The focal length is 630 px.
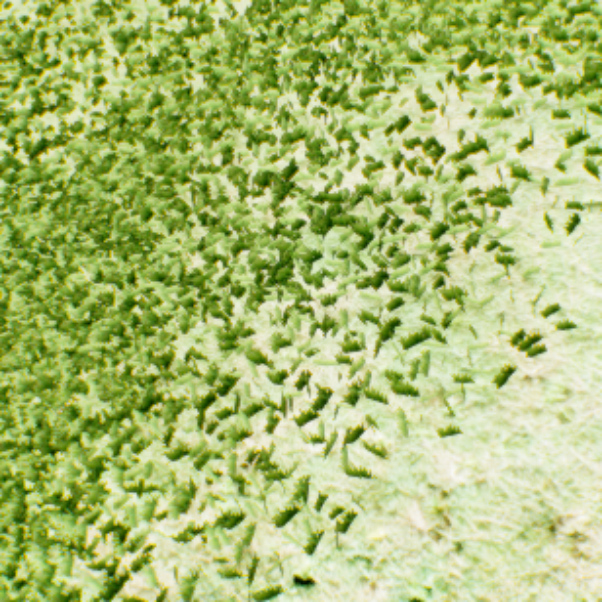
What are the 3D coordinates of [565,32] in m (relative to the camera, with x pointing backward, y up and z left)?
(-3.29, 1.48, -1.45)

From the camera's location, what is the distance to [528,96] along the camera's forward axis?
10.6 feet

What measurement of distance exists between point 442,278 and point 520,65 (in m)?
1.38

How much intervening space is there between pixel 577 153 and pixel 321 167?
1375mm

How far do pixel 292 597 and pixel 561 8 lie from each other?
3.31 meters

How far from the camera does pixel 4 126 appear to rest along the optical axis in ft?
18.0

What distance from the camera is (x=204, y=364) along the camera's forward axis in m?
3.15

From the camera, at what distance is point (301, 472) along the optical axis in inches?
104

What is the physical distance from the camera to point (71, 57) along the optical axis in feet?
18.8

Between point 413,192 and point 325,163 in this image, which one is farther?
point 325,163

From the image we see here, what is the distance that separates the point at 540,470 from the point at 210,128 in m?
2.95

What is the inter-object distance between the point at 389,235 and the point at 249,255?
0.77 meters

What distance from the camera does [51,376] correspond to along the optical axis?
3449mm

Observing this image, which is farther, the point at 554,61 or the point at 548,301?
the point at 554,61

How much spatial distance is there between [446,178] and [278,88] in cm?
154

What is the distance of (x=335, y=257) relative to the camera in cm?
318

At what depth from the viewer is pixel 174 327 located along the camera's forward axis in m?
3.34

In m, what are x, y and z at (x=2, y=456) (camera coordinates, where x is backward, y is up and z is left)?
(-3.28, -0.77, 1.51)

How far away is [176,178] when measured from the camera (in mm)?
3998

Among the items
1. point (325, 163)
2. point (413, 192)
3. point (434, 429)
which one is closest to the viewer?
point (434, 429)

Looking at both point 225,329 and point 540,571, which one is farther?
point 225,329

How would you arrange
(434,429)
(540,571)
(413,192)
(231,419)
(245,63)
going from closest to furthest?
1. (540,571)
2. (434,429)
3. (231,419)
4. (413,192)
5. (245,63)

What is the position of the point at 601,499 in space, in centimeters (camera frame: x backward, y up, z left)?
(-214, -66, -101)
